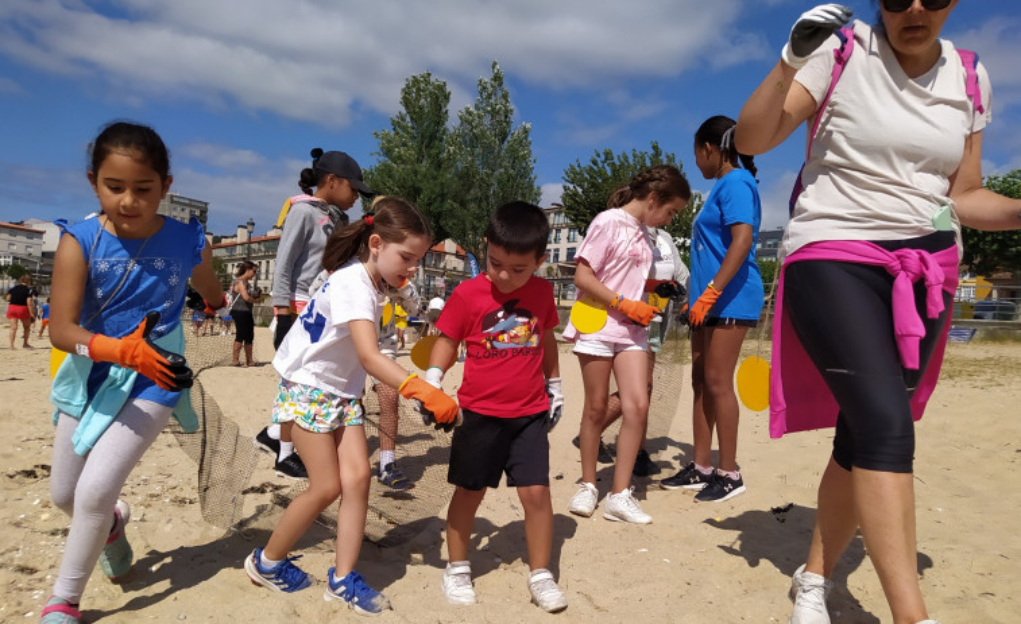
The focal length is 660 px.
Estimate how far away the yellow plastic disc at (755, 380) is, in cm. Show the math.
Edge pixels: (754, 355), (754, 411)
Actual size ≈ 22.3 cm
Apparent size = 411 − 355 = 56 px
Depth = focal length × actual size ÷ apparent size = 660 × 22.3 ÷ 56 = 262.8 cm
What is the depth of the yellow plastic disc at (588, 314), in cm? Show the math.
Edge pixels: (569, 316), (607, 316)
Actual size ≈ 20.3 cm
Apparent size = 607 − 569 = 38 px
Depth = focal length × actual size ÷ apparent size = 660 × 20.3 ÷ 38 = 352.6 cm
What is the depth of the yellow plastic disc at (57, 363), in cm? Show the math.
Edge pixels: (65, 352), (51, 378)
Actual size ≈ 10.7 cm
Apparent size = √((65 − 51)² + (378 − 352)²) = 30 px
Depth = focal length × actual size ÷ apparent size = 660 × 10.7 ÷ 30 = 235.4 cm
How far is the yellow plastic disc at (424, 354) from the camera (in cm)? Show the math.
Edge pixels: (432, 334), (422, 370)
Actual size ≈ 17.7 cm
Apparent size = √((432 − 422)² + (370 − 334)²) = 37 px
Depth = focal length × actual size ÷ apparent size = 660 × 17.7 ÷ 37 = 315.7 cm
